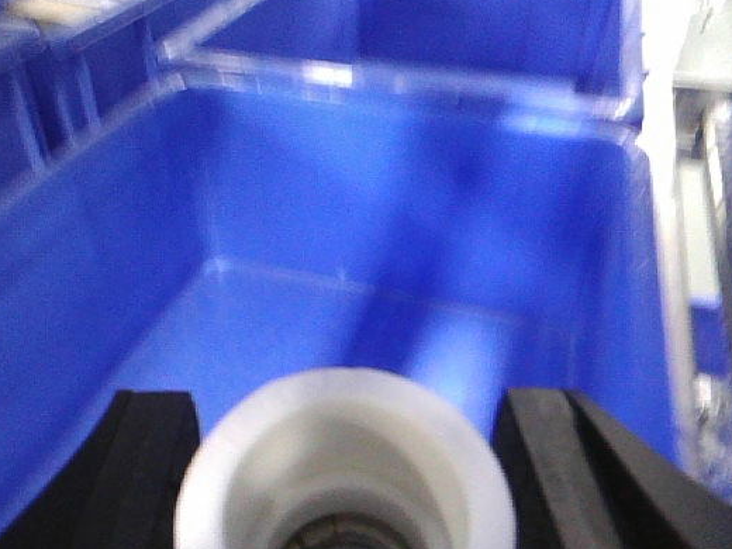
### How far back from the lens is the white-collared fitting at (345, 500)? A rough figure will do.
The distance from the camera to the white-collared fitting at (345, 500) comes out to 115 mm.

### Does the spot at (359, 365) fall at a range of less than 960 mm from the camera?
yes

### Give the depth of the deep blue box at (62, 301) relative to the camera. A rough figure will do.
In camera coordinates, the deep blue box at (62, 301) has a depth of 384 mm.

### Could you estimate how far the spot at (292, 28) is from the camera? A rough figure will do.
The camera sees the spot at (292, 28) at a depth of 683 mm.

### Identify the one closer to the camera: the spot at (272, 255) or the spot at (85, 375).
Of the spot at (272, 255) and the spot at (85, 375), the shallower in depth is the spot at (85, 375).

### What distance separates the spot at (323, 116) from the camera? A rough figure will do.
Measured from the camera, the spot at (323, 116) is 451 mm away.

### Please tell me the depth of the spot at (180, 185) as seen from the camera. A rough figure will do.
In camera coordinates, the spot at (180, 185) has a depth of 478 mm.

